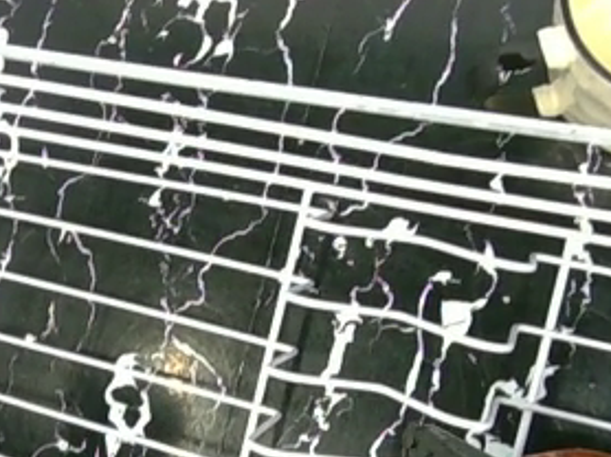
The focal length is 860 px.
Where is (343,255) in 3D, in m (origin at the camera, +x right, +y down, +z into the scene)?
(0.017, 0.013, 0.408)

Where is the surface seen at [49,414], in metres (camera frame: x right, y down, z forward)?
(-0.129, 0.093, 0.415)

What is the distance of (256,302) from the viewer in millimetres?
411

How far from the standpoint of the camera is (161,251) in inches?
16.57

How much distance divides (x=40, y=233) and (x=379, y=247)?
0.567ft

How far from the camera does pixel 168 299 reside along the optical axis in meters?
0.42

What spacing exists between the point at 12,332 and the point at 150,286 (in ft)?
0.26

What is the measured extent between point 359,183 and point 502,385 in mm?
111

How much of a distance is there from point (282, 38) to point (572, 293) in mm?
178

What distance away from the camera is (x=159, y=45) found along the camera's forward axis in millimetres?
443

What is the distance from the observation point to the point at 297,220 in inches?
15.95

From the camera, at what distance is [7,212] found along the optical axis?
43.4 cm

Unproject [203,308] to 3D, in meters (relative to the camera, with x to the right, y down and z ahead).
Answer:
(-0.050, 0.039, 0.415)

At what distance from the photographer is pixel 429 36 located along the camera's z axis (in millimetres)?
420

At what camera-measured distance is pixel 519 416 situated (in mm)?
382

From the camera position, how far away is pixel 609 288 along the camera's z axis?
15.21 inches

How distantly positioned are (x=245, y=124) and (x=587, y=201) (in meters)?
0.15

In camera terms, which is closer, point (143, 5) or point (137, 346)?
point (137, 346)

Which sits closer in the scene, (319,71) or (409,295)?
(409,295)

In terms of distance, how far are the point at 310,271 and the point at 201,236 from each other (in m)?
0.06
